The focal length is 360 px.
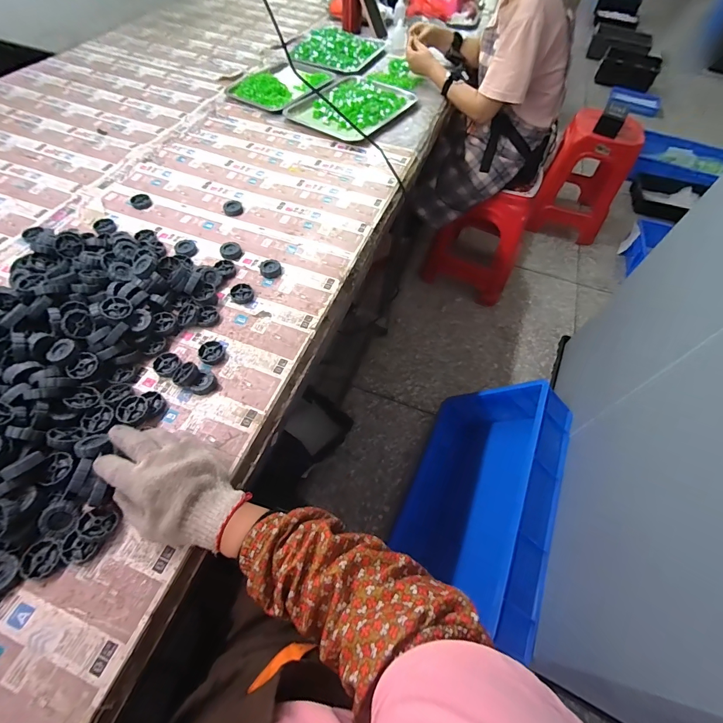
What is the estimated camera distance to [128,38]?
4.379ft

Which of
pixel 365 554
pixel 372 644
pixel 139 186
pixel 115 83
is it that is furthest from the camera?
pixel 115 83

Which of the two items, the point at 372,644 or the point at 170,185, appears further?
the point at 170,185

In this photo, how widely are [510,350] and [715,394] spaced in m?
0.962

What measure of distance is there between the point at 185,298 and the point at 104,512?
14.18 inches

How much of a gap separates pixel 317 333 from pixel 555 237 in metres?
1.751

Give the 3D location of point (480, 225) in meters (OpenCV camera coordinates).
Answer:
(0.515, -0.588, 1.573)

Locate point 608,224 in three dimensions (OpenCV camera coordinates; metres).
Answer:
(1.355, -0.754, 1.999)

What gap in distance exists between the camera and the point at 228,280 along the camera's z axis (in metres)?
0.672

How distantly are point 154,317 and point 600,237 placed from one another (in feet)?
7.465

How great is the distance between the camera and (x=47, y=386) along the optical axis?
48.1 cm

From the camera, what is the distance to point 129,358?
0.558 m

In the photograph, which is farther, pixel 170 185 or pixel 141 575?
pixel 170 185

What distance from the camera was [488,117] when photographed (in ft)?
3.523

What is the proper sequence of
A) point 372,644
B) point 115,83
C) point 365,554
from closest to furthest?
point 372,644 → point 365,554 → point 115,83

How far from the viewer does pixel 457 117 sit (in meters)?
1.281

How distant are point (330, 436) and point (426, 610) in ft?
2.624

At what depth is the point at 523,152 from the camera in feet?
3.863

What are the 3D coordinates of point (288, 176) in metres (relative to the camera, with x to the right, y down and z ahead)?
(-0.177, -0.446, 0.876)

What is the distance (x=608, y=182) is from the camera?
5.587ft

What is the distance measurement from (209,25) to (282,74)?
64.5 cm

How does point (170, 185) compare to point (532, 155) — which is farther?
point (532, 155)

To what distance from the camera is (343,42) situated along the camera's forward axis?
1.232m
